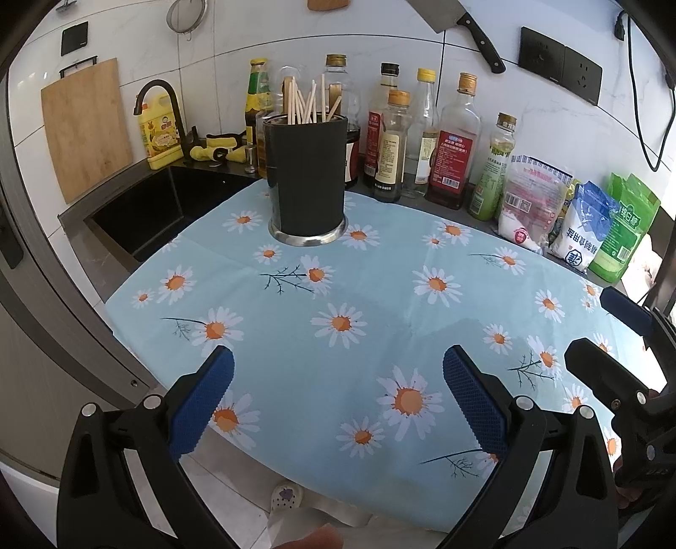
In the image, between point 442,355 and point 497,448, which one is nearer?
point 497,448

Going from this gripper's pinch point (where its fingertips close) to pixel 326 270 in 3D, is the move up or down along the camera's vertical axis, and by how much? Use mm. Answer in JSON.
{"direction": "up", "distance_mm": 40}

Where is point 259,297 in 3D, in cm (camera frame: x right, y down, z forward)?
(-8.9, 2.5, 28.6)

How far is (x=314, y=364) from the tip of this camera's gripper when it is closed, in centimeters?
11.3

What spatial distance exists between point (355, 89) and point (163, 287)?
435 mm

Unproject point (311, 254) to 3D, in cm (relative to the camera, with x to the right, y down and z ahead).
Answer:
(-3.4, -2.6, 34.1)

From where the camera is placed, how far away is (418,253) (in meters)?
0.350

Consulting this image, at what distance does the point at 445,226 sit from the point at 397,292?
18.1cm

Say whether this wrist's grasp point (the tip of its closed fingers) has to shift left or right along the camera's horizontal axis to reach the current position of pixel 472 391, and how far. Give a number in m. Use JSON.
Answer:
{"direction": "right", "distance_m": 0.051}

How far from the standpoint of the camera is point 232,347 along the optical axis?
0.780 feet

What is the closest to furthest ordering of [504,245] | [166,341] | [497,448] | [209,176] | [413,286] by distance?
[497,448] < [166,341] < [413,286] < [504,245] < [209,176]

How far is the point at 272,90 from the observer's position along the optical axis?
0.482m

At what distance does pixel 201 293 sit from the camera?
0.285 meters

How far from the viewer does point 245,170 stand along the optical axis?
0.548 meters

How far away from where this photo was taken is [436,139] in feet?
1.276

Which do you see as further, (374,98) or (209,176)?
(209,176)

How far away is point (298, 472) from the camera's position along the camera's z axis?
0.523 feet

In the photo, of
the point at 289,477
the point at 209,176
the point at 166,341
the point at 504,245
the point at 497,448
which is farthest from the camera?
the point at 209,176

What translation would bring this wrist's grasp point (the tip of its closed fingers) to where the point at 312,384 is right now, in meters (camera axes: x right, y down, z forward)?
(-0.022, 0.063, 0.085)

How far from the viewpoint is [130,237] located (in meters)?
0.589

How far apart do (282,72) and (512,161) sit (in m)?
0.440

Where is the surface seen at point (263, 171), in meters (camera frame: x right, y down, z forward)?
(-0.156, -0.216, 0.502)

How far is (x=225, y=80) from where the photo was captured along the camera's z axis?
0.523 meters

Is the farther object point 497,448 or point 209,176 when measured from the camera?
point 209,176

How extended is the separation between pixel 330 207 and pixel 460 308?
20.9 cm

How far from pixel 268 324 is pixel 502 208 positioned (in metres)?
0.416

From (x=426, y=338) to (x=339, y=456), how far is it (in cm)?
14.6
